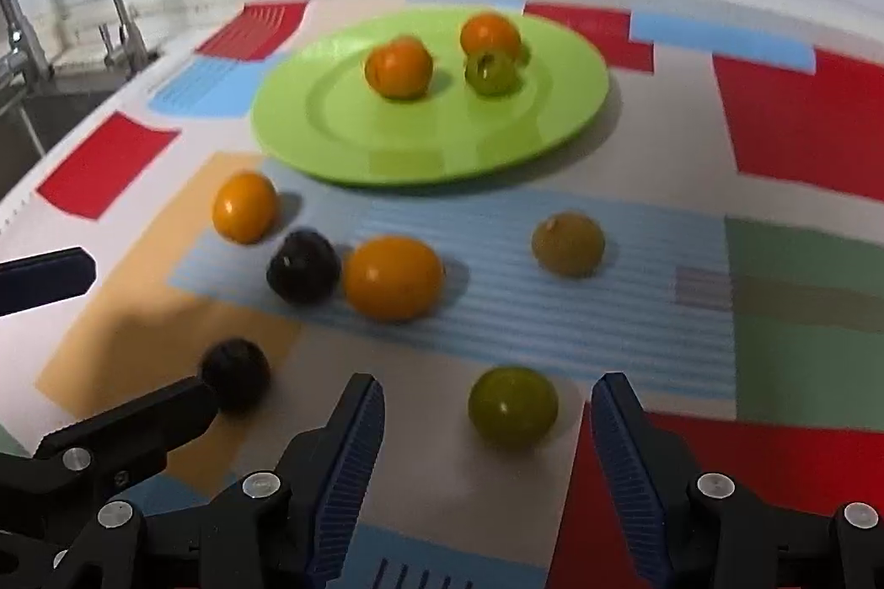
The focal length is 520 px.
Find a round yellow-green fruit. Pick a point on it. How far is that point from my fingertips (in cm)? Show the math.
Where the fingertips would meet: at (491, 389), depth ≈ 12.9 cm
Round yellow-green fruit: at (511, 406), depth ≈ 14.7 cm
Ahead = object depth − fingertip depth = 14.7 − 12.9 = 1.8 cm
Right of the fingertips ≈ 0.6 cm
Down from the fingertips ≈ 1.0 cm
Distance = √(ahead² + right² + down²) = √(1.8² + 0.6² + 1.0²) = 2.1 cm
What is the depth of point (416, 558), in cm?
13.4
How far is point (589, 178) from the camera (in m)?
0.255
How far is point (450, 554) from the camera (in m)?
0.135
